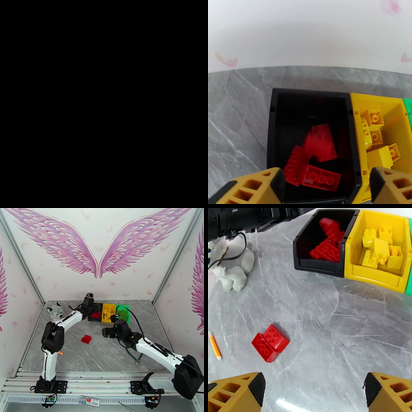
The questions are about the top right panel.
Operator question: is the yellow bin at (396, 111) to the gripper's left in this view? No.
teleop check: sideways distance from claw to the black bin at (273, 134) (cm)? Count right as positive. -7
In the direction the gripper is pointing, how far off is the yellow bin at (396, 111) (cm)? 17
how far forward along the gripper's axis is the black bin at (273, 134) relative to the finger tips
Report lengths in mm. 71
